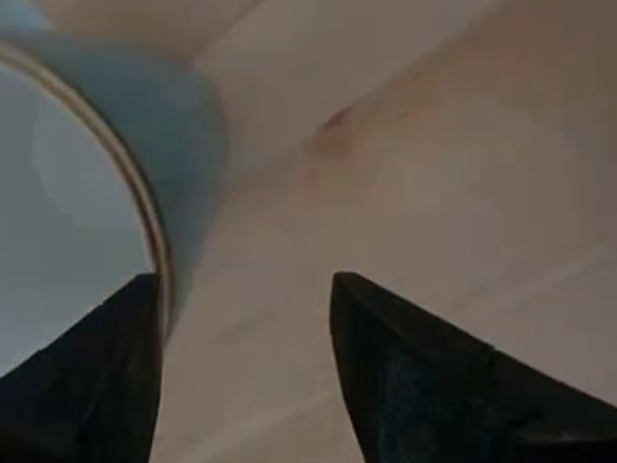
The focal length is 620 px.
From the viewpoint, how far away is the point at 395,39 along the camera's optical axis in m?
0.205

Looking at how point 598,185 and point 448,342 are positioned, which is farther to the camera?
point 598,185

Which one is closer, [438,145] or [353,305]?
[353,305]

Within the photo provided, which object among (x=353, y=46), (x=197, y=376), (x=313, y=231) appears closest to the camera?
(x=353, y=46)

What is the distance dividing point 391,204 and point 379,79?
4.4 centimetres

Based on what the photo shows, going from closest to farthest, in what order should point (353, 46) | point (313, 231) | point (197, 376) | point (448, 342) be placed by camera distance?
point (448, 342), point (353, 46), point (313, 231), point (197, 376)

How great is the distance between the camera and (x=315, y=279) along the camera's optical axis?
0.783 feet

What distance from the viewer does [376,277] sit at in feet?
0.775

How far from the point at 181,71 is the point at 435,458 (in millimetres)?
171

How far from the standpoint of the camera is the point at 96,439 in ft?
0.198

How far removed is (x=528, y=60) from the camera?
0.205 meters

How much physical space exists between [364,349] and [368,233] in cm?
14.0

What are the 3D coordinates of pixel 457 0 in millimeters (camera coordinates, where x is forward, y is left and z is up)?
(200, -46, 73)

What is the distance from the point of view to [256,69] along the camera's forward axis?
0.211 m

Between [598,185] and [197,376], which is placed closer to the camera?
[598,185]

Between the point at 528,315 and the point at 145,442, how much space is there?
179 millimetres

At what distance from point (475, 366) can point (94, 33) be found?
7.34 inches

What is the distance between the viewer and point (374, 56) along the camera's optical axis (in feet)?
0.681

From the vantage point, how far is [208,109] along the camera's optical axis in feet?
0.708

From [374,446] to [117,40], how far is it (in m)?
0.173

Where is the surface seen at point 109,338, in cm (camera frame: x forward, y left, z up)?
(7.6, 2.5, -1.4)

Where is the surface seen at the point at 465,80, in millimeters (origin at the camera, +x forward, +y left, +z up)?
(209, -50, 49)

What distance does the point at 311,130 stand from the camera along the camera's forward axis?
0.218m
